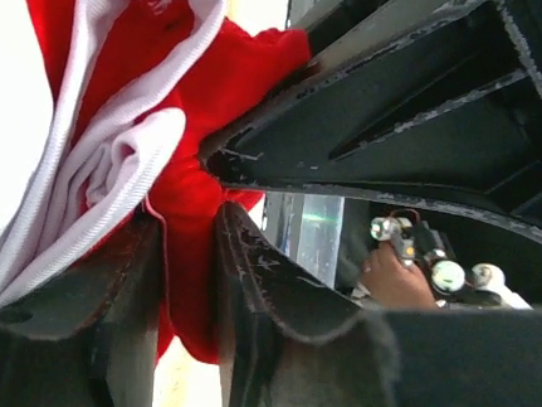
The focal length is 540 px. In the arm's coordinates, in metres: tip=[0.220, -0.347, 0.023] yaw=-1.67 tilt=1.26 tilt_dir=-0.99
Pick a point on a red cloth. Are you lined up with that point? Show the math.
Red cloth: pixel (247, 63)
Going straight down, the gripper lands at: (138, 207)
Error right in the picture: about -0.006 m, after correcting for the viewing angle (in raw pixels, the point is right of the landing spot)
Error up in the picture: about 0.043 m
Picture right, in the arm's axes = (cos(yaw), sin(yaw)) = (cos(-1.67), sin(-1.67)) = (-0.099, -0.995)
Picture up, in the arm's axes = (-sin(yaw), cos(yaw)) = (0.995, -0.099)
Move = error right * picture right + error up * picture up = -0.006 * (-0.099, -0.995) + 0.043 * (0.995, -0.099) = (0.043, 0.002) m
Target = tip + move = (0.220, -0.347) + (0.043, 0.002) = (0.263, -0.345) m
Length of the move = sqrt(0.043^2 + 0.002^2) = 0.043 m
Lined up (within 0.02 m)? 0.043 >= 0.02, so no
